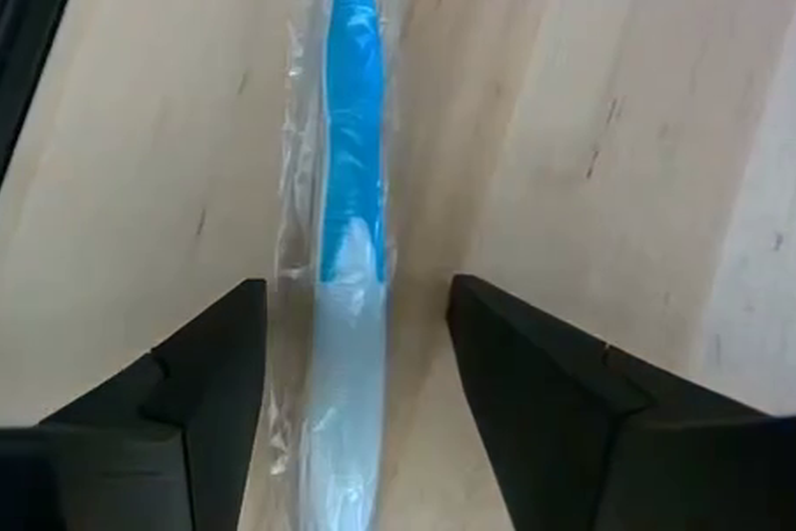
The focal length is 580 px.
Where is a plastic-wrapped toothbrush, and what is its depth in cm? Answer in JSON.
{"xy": [348, 338], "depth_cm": 9.7}
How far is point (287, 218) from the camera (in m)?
0.106
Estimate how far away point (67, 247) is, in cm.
11.0
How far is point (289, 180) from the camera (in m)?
0.106
